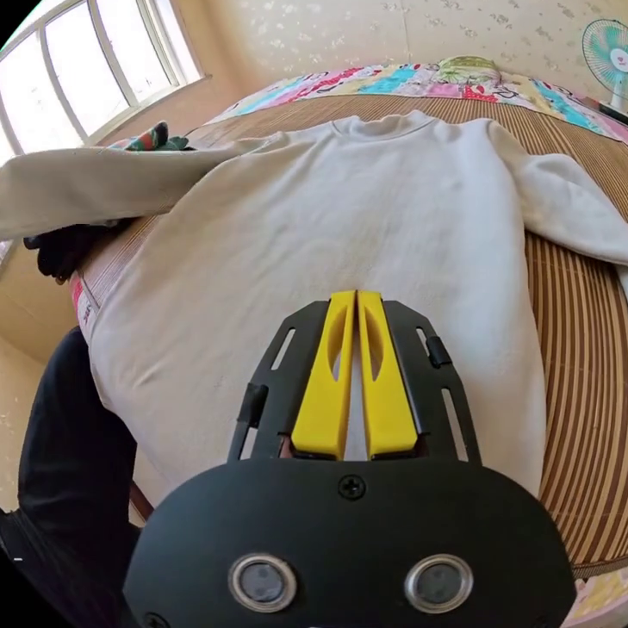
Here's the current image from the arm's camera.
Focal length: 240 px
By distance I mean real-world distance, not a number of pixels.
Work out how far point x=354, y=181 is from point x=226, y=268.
Roughly 205 millimeters.

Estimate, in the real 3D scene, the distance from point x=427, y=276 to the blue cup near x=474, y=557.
Not in frame.

